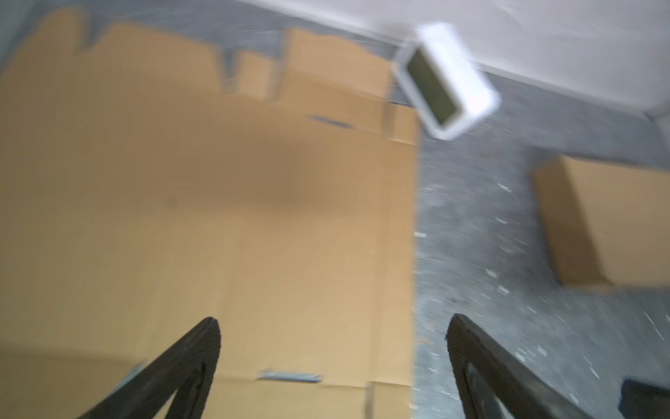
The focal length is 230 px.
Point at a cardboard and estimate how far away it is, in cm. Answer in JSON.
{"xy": [603, 204], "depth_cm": 33.0}
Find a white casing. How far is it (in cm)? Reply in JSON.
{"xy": [464, 80], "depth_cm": 28.7}
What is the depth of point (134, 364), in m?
0.200
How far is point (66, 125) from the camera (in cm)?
23.7
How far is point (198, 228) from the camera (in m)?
0.241
